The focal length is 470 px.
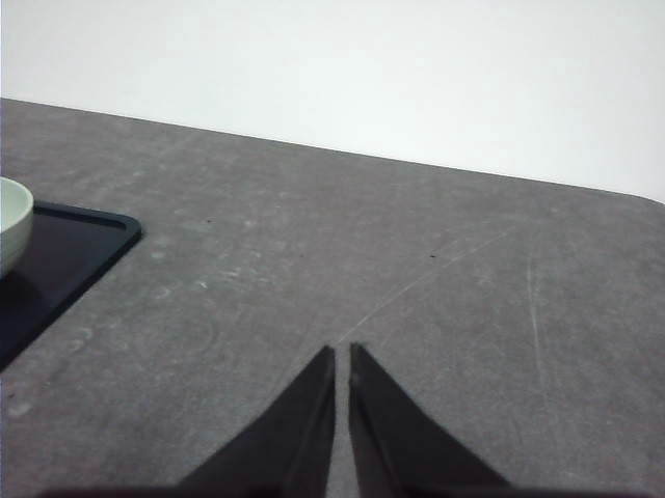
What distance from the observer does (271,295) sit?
0.373 meters

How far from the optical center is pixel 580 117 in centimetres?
66.8

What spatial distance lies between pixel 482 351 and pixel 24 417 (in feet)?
0.952

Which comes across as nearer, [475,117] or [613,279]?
[613,279]

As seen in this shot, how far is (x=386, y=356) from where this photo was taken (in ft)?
1.083

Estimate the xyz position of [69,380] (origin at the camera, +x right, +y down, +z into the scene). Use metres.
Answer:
(-0.158, 0.077, 0.275)

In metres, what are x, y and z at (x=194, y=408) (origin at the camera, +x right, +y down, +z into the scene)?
(-0.084, 0.092, 0.270)

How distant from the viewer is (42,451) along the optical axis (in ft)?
0.767

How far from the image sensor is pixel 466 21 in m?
0.622

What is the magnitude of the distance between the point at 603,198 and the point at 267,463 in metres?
0.743

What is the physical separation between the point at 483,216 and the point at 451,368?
0.289 m

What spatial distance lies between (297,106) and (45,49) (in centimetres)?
37.3

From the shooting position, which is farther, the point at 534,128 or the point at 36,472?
the point at 534,128

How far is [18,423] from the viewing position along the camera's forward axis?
9.65 inches

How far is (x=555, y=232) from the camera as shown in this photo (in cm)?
55.9

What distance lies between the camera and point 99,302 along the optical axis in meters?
0.338

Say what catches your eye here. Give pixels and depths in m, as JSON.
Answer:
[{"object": "tray", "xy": [61, 259], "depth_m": 0.371}]

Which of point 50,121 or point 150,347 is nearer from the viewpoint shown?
point 150,347
